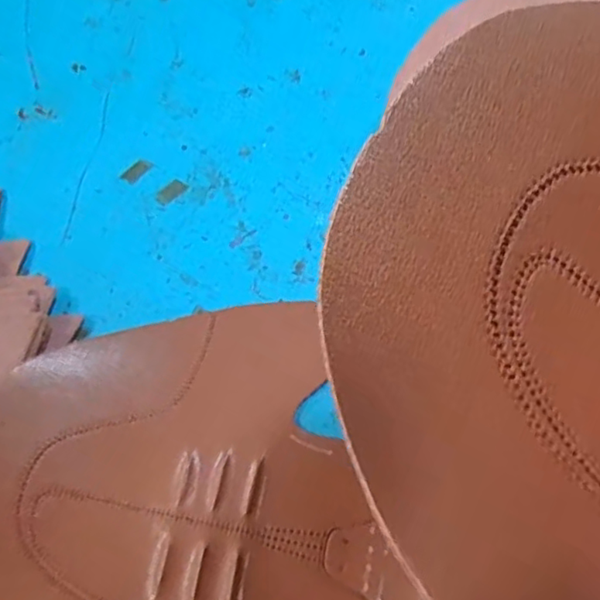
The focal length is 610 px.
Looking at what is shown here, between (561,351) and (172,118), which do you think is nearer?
(561,351)

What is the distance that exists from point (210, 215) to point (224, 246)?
1.7cm

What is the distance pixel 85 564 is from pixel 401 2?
0.30 metres

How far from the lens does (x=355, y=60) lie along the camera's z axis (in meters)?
0.31

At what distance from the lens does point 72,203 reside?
0.942ft

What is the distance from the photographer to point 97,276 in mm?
274

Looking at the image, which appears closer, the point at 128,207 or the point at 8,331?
the point at 8,331

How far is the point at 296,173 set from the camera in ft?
0.94

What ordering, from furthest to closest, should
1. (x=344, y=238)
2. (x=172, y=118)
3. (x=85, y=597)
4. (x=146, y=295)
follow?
(x=172, y=118), (x=146, y=295), (x=85, y=597), (x=344, y=238)

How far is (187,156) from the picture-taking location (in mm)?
292

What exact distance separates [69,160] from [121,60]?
65 mm

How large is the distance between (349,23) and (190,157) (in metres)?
0.11

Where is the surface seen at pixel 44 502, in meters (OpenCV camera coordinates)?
(-0.093, 0.074, 0.231)

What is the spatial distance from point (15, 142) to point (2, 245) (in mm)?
58

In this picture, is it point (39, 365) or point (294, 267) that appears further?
point (294, 267)

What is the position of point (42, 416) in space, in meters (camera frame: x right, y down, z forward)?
(-0.097, 0.044, 0.238)

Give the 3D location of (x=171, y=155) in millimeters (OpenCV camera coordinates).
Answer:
(-61, -69, 293)

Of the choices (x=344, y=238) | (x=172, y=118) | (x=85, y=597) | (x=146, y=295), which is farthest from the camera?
(x=172, y=118)

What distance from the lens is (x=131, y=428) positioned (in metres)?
0.24

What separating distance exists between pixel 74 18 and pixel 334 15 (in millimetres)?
140

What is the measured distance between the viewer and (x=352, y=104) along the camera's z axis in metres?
0.30

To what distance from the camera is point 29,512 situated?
229mm

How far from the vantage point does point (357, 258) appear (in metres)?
0.11
